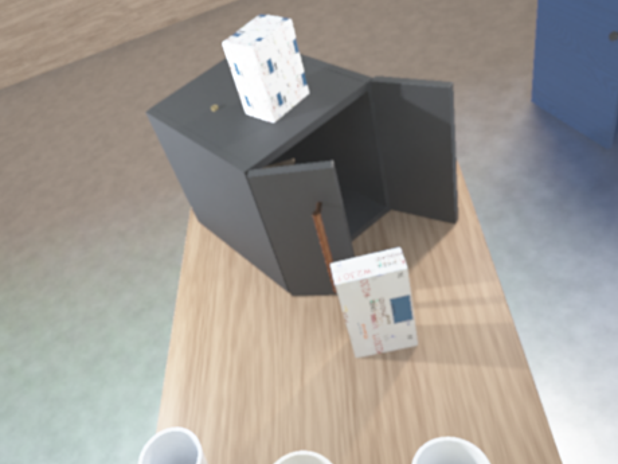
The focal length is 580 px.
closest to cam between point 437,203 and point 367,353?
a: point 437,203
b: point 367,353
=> b: point 367,353
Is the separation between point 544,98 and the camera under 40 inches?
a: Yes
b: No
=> b: No
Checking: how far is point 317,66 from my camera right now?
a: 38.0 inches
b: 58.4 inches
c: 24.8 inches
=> a: 38.0 inches
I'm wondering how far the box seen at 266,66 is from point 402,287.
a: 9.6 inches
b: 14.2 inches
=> b: 14.2 inches
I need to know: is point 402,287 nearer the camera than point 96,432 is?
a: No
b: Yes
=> b: Yes
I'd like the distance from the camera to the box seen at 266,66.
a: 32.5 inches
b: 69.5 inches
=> a: 32.5 inches
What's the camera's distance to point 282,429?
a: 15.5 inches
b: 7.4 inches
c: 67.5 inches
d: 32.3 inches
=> d: 32.3 inches
